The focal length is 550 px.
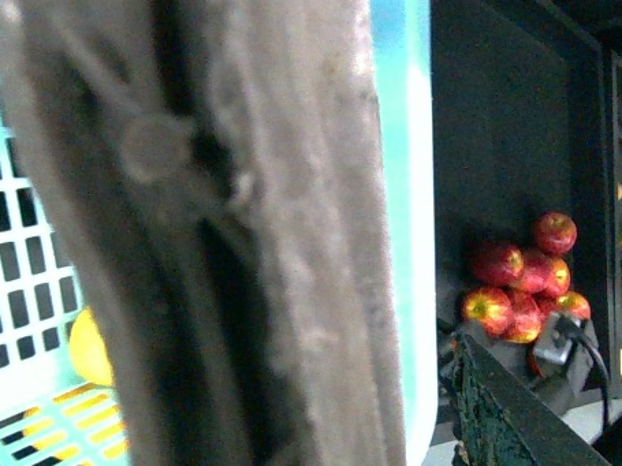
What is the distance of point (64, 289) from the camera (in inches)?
13.07

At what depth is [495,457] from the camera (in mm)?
78

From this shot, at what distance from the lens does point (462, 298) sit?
0.800 metres

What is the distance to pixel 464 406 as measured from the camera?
8.9cm

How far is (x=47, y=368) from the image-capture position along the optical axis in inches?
12.90

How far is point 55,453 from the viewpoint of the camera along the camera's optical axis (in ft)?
0.934

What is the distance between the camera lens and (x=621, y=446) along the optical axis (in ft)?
1.029

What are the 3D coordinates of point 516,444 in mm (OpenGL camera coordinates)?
(28, -29, -73)

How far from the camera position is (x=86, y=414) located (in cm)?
31.3

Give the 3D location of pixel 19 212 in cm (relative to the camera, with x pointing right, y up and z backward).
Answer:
(-16.3, 1.2, -31.3)

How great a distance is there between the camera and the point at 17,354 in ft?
1.038

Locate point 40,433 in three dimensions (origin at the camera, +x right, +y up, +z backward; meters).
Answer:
(-0.145, -0.108, -0.298)
